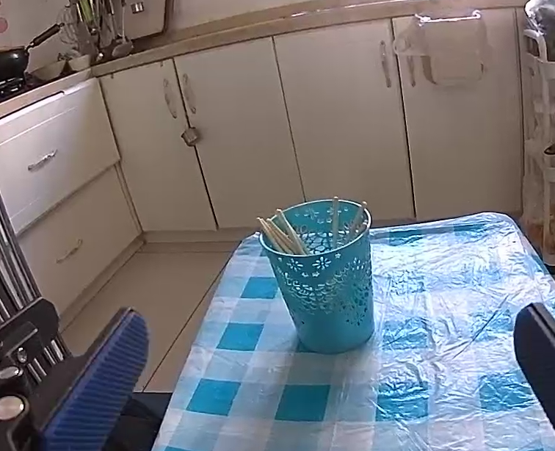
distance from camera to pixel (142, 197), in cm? The camera is 176.5 cm from pixel (142, 197).
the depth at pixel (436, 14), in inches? Roughly 43.3 in from the viewpoint.
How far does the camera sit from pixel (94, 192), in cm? Somewhere near 157.7 cm.
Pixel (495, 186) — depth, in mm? Depth: 1320 mm.
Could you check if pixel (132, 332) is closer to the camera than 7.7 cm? no
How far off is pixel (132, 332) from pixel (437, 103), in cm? Somewhere around 130.3 cm.
